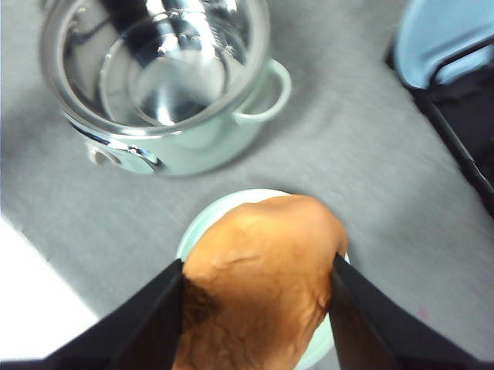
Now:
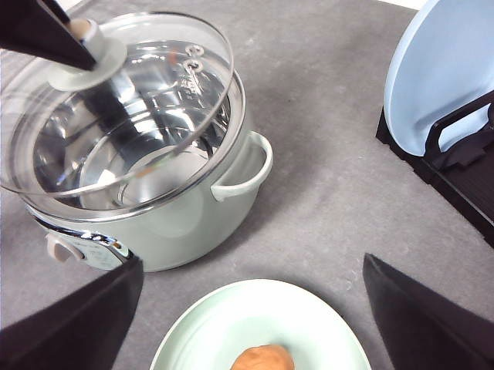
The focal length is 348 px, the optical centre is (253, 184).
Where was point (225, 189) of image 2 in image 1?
[246, 117]
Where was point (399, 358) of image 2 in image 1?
on the gripper
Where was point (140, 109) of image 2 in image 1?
[157, 11]
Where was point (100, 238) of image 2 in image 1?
[135, 150]
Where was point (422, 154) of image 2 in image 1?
[422, 86]
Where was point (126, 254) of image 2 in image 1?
[155, 162]
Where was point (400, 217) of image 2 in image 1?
[392, 143]
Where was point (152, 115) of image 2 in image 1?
[169, 18]
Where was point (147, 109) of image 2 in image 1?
[164, 11]
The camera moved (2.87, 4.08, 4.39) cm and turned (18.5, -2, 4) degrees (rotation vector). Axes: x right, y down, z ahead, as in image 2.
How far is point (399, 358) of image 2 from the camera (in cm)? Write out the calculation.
In image 1: it moves with the camera, so can't triangulate
Estimated depth ≈ 10.2 cm
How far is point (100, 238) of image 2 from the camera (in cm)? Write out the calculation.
In image 1: (135, 150)
Lens distortion: small
Without the rotation = (135, 150) rotated by (-18.5, 2, -4) degrees = (148, 272)
Shift in x = 148 - 100 = 48 px
Pixels from centre = 148 - 253 = -105 px
Depth = (focal length * move right - pixels from centre * move ahead) / shift = (348 * 2.87 - (-105) * 4.39) / 48 = (998.76 - (-460.95)) / 48 = 1459.71 / 48 = 30.4 cm
